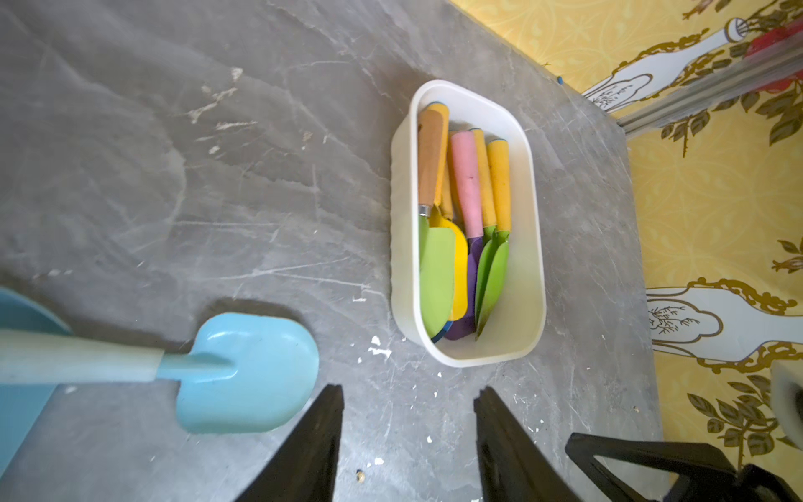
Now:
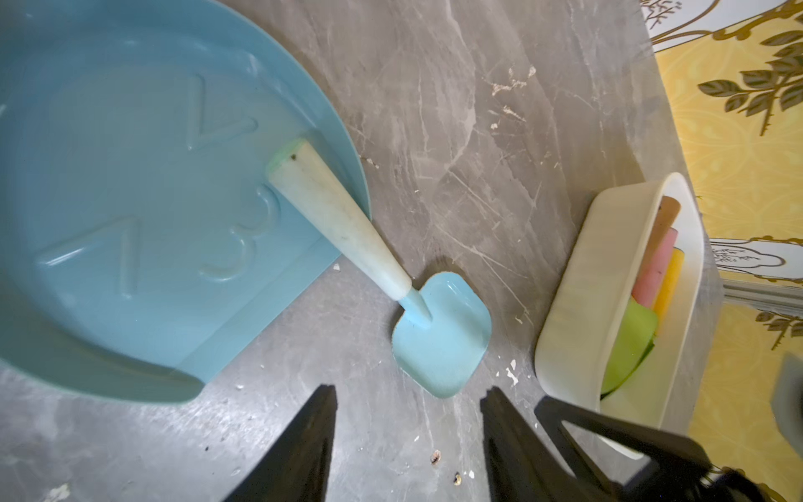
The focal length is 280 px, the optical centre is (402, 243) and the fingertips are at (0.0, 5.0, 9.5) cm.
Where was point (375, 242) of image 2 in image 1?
[65, 353]
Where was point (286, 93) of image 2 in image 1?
out of view
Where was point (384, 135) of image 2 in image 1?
[60, 238]
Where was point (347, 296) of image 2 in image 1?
[104, 405]
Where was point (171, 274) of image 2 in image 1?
out of view
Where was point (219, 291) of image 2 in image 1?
out of view
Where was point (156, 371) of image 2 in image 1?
out of view
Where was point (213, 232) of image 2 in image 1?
out of view
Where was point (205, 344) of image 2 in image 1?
out of view
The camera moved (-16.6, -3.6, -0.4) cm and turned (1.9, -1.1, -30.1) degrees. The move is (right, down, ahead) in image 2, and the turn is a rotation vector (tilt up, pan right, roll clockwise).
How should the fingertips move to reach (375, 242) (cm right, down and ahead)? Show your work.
In image 1: (65, 353)
Lens distortion: small
Corrected for the turn = (65, 353) rotated by (-1.9, 1.1, 30.1) degrees = (65, 181)
Disparity in x = 65 − 375 = -310 px
Pixels from centre = 65 − 402 = -337 px
Depth = (focal length × move right − pixels from centre × move ahead) ÷ disparity = (280 × (-16.6) − (-337) × (-0.4)) ÷ (-310) = (-4648 − 134.8) ÷ (-310) = -4782.8 ÷ (-310) = 15.4 cm
Right of the camera = (x − centre x) × depth ÷ focal length = (375 − 402) × 15.4 ÷ 280 = -1.5 cm
Down from the camera = (y − centre y) × depth ÷ focal length = (242 − 243) × 15.4 ÷ 280 = -0.1 cm
From the fingertips = (right, down, depth) − fingertips = (-1.5, -0.1, 15.4) − (0.0, 5.0, 9.5) = (-1.5, -5.1, 5.9) cm
Is that point where the fingertips would close? no
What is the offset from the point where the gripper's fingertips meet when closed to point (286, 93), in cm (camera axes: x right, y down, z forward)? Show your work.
In image 1: out of view, so can't triangulate
Depth by eye ≈ 14.2 cm
Right of the camera ≈ -5.9 cm
Down from the camera ≈ -7.1 cm
From the fingertips = (right, down, depth) − fingertips = (-5.9, -7.1, 14.2) − (0.0, 5.0, 9.5) = (-5.9, -12.1, 4.7) cm
Is that point where the fingertips would close? no
